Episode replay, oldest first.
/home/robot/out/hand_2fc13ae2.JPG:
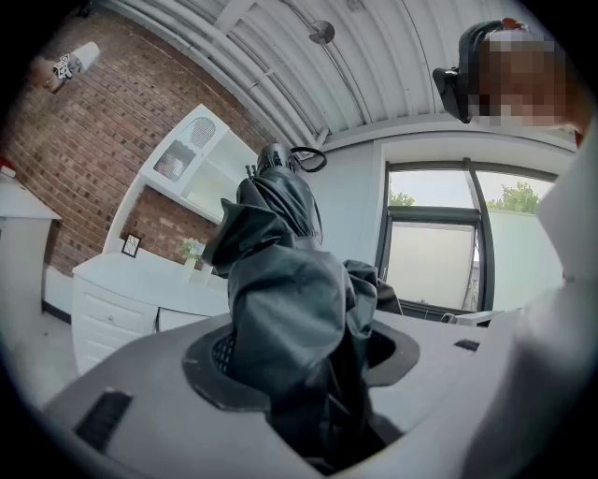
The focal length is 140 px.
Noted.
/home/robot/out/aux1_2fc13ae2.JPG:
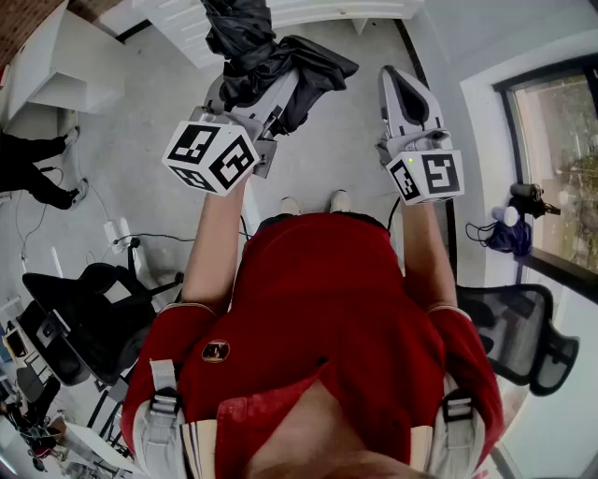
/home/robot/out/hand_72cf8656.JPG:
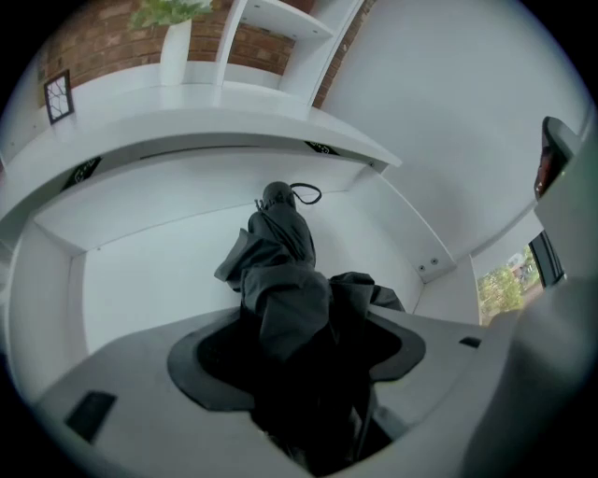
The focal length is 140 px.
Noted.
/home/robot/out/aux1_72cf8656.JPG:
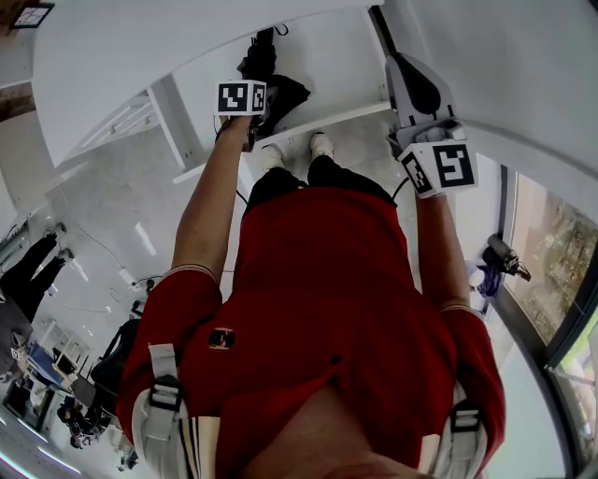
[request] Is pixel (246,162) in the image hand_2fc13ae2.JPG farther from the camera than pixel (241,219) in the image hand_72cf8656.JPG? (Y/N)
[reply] Y
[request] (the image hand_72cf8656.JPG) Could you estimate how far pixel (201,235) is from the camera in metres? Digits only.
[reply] 0.14
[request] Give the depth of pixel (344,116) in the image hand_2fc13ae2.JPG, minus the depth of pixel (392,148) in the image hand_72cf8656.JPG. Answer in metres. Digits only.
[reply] 0.91
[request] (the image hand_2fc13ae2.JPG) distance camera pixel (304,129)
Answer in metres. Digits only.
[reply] 1.38
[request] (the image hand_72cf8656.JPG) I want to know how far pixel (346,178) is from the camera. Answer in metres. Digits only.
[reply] 0.27
